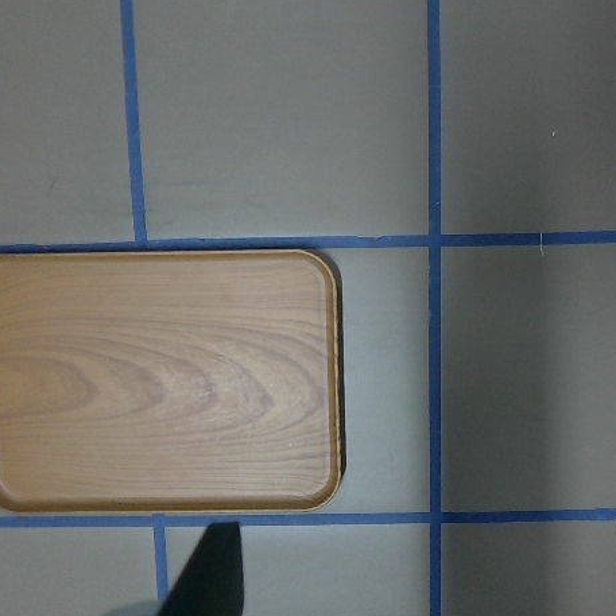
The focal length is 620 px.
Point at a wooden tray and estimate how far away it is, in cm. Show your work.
Position in the image: (147, 382)
Endpoints: (150, 252), (154, 510)
Size in pixels = sqrt((154 - 150)**2 + (510 - 252)**2) = 258 px
Actual size ~ 22.3 cm
Distance = focal length * actual size / size in pixels = 620 * 22.3 / 258 = 53.6 cm
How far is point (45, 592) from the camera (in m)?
0.554
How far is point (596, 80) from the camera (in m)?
0.496
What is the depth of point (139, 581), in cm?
55.2
